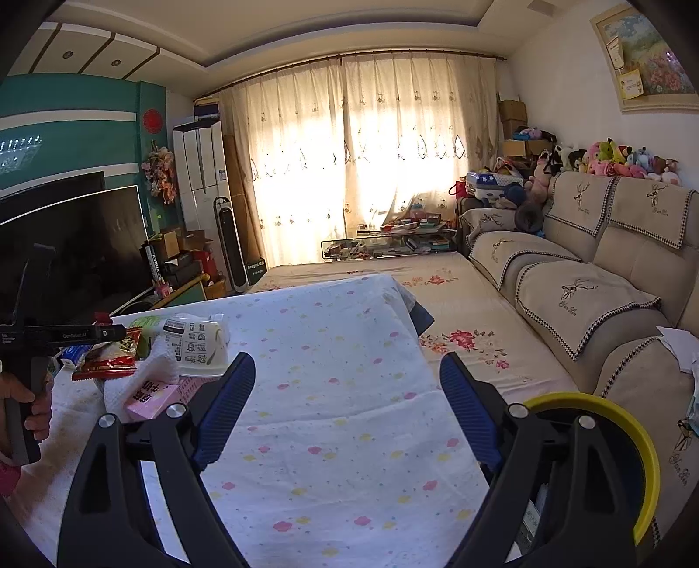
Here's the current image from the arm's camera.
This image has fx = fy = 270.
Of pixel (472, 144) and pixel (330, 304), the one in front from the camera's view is pixel (330, 304).
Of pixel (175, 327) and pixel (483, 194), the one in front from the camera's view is pixel (175, 327).
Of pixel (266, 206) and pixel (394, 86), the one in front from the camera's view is pixel (394, 86).
